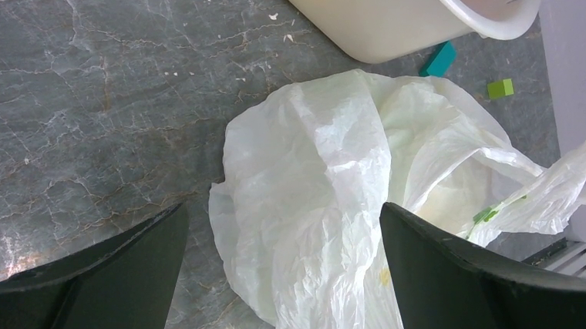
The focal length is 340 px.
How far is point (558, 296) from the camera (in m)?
0.052
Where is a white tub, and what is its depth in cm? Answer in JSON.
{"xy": [388, 29], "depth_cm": 29.8}
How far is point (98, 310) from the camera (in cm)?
7.8
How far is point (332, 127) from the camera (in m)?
0.213
